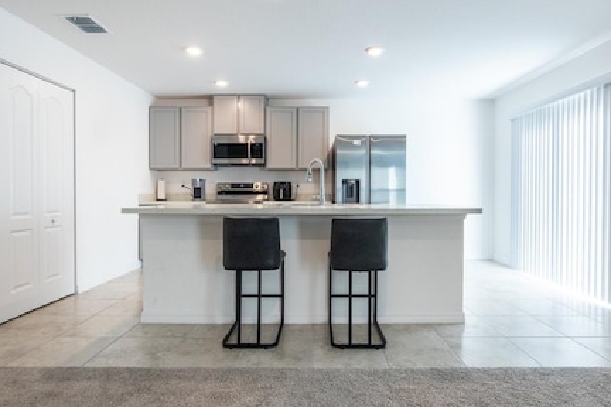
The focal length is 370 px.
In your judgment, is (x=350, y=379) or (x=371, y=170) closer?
(x=350, y=379)

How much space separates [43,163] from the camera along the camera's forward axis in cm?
331

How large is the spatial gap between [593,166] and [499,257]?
2.27 meters

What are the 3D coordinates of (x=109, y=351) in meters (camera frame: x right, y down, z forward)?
(-1.32, 0.99, 2.51)

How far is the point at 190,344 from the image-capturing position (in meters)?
2.65

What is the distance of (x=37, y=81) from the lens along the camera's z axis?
3243 millimetres

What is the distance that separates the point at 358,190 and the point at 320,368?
3314 millimetres

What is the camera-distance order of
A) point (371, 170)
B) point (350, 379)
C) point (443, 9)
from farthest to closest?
point (371, 170) → point (443, 9) → point (350, 379)

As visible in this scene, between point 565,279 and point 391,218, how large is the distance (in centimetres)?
256

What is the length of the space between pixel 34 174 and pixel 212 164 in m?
2.51

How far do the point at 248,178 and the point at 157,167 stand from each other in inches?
53.3

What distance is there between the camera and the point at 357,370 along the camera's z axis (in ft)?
7.54

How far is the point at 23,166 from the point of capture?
3085 mm

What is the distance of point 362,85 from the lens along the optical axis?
5085 mm

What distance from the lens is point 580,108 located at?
3.98 m

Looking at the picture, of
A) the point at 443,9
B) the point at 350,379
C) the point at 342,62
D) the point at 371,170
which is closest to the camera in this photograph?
the point at 350,379

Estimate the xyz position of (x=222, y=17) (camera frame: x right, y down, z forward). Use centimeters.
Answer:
(-68, -152, 296)

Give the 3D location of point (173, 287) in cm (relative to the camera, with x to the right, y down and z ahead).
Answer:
(-108, 68, 303)

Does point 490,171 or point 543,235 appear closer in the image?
point 543,235

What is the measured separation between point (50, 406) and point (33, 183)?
2.11 metres

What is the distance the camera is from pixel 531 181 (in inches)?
194

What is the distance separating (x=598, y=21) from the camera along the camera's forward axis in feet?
10.4

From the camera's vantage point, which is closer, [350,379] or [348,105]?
[350,379]
